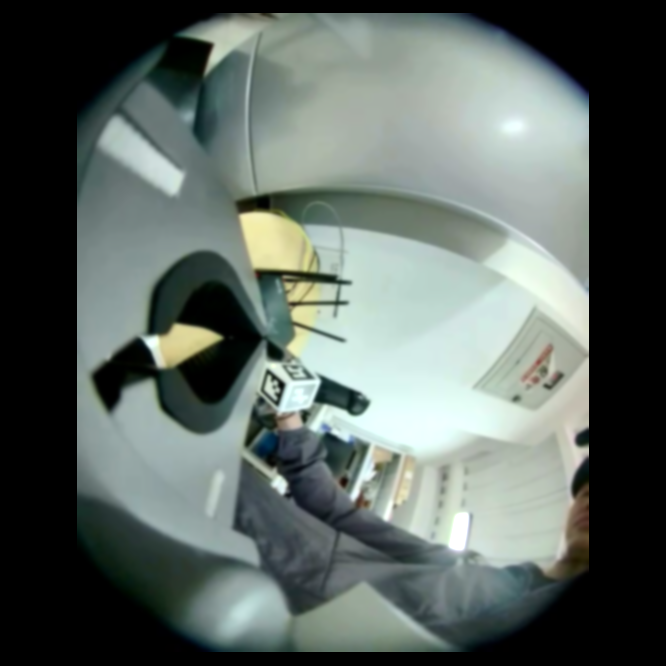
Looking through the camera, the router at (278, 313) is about 0.40 m away.
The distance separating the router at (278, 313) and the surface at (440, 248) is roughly 0.57 m.
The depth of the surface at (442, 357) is 0.59 m.
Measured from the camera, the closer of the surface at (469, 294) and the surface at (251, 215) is the surface at (251, 215).
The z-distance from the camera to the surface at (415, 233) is 0.53 m.
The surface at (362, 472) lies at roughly 1.33 m from the camera.
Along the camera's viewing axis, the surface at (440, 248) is 0.41 m out.
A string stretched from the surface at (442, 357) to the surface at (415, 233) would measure 0.56 m.
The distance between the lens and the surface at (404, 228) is 0.54 m.
